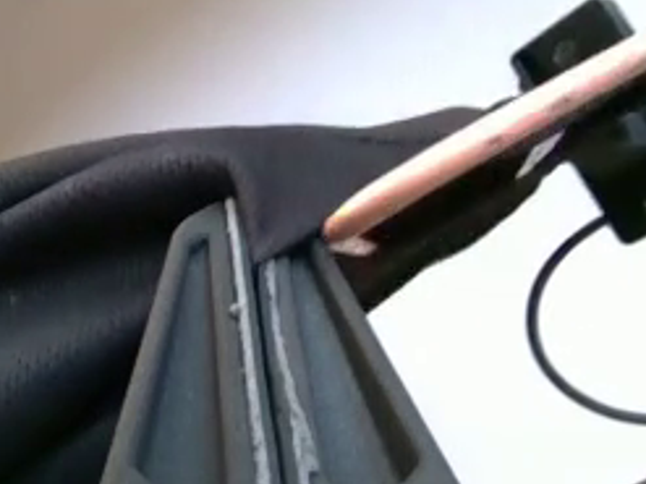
In this picture, how far from the camera is the surface at (205,48)? Answer in a sentence.
It's roughly 1.40 metres from the lens.
What is the Euclidean distance between the surface at (205,48) and the surface at (553,448)? Tell me briefly.
approx 0.87 metres
Looking at this photo, what's the depth of the surface at (422,45)? Tell me briefly.
Close to 1.34 metres.
Need depth of the surface at (571,310) from the camera. Answer in a sentence.
It's about 1.39 metres away.
How far does the surface at (346,92) lie from the point of view of this shot? Tell me briefly.
Roughly 1.38 metres.
